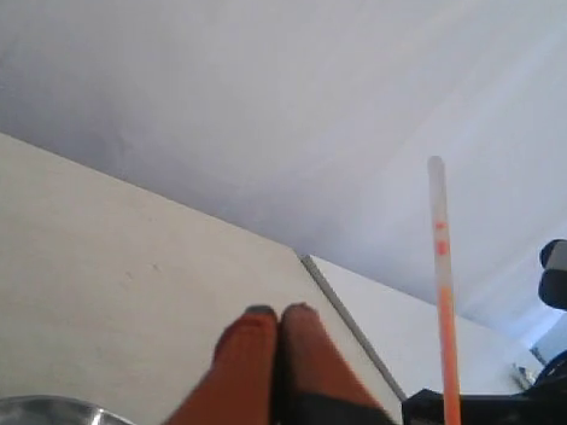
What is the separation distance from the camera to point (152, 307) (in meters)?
0.639

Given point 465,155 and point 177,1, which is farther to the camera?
point 465,155

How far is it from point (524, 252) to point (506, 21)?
918 mm

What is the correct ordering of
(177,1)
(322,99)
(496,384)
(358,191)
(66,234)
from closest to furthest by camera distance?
(66,234) < (177,1) < (322,99) < (358,191) < (496,384)

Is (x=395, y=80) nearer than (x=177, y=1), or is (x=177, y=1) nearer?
(x=177, y=1)

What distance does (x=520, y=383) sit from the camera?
1723 millimetres

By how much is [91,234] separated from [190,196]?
405 mm

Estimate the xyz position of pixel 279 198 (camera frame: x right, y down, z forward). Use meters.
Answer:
(-0.008, -0.027, 1.146)

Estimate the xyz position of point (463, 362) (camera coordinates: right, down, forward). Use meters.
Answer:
(0.432, 0.359, 1.452)

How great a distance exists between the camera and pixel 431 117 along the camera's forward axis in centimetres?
118.1

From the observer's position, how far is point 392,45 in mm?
1007

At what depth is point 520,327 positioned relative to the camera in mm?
2210

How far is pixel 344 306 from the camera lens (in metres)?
1.095

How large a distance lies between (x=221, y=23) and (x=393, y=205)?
24.75 inches

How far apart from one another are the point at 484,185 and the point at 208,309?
0.936 metres

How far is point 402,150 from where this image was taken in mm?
1214

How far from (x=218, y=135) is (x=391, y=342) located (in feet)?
1.670

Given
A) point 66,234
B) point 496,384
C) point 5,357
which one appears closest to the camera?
point 5,357

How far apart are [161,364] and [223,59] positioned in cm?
50.6

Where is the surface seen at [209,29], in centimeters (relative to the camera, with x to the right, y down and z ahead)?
(-10.9, -26.9, 86.5)

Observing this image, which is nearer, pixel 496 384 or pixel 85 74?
pixel 85 74

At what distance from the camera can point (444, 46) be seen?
1.060 metres

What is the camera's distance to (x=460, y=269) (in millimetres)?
1687
